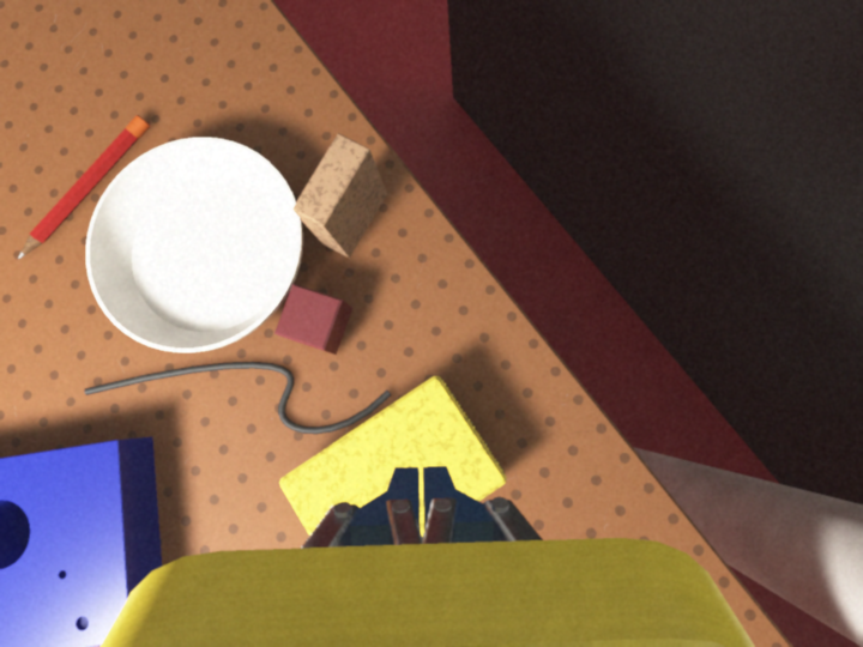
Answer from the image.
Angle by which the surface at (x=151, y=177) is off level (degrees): 55 degrees
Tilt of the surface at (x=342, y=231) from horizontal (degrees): 90 degrees
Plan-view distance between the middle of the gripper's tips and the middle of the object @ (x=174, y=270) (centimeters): 19.3 centimetres
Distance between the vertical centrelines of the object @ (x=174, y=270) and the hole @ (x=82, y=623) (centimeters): 21.9 centimetres
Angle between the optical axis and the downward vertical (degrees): 9 degrees
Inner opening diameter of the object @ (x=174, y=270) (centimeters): 13.0 centimetres
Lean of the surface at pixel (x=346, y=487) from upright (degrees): 90 degrees
